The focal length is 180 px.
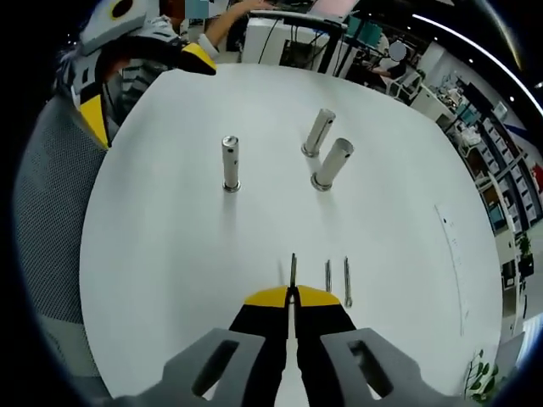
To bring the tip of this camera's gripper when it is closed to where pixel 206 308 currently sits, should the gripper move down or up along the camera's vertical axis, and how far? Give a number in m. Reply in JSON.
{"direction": "down", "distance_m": 0.025}

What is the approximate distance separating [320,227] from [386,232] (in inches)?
3.79

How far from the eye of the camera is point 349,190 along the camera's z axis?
219mm

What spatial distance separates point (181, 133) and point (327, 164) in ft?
0.645

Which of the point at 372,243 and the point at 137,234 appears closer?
the point at 137,234

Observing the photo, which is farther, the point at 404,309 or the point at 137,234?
the point at 404,309

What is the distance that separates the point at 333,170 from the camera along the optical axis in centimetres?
18.0

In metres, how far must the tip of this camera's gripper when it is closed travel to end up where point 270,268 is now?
0.035

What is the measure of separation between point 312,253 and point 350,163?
14.9cm

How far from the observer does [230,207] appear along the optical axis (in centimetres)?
17.5

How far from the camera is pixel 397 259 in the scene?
18.9cm

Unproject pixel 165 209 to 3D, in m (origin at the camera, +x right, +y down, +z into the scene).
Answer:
(-0.120, 0.002, 0.157)

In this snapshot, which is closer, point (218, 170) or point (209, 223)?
point (209, 223)

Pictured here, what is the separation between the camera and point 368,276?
171mm

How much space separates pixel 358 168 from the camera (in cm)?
24.3

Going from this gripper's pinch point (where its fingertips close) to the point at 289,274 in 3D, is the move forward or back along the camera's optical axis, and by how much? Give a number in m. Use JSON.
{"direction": "forward", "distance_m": 0.032}

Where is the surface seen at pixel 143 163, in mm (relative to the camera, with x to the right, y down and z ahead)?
(-177, -56, 173)

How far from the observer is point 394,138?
0.326 meters

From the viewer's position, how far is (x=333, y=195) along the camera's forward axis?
0.209 meters

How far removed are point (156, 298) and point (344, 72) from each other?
7.243 ft

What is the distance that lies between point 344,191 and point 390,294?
14.2 cm

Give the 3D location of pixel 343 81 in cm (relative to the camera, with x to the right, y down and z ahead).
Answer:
(18.1, -37.9, 42.2)

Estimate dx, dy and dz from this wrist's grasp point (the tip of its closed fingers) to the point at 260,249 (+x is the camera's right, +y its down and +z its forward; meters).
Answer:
(-0.025, -0.023, 0.037)

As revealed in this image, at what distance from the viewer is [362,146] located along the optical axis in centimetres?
27.4

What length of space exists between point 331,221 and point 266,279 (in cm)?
9.2

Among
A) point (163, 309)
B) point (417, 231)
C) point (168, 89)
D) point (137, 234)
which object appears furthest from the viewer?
point (168, 89)

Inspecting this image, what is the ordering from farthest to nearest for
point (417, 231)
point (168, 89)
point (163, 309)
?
1. point (168, 89)
2. point (417, 231)
3. point (163, 309)
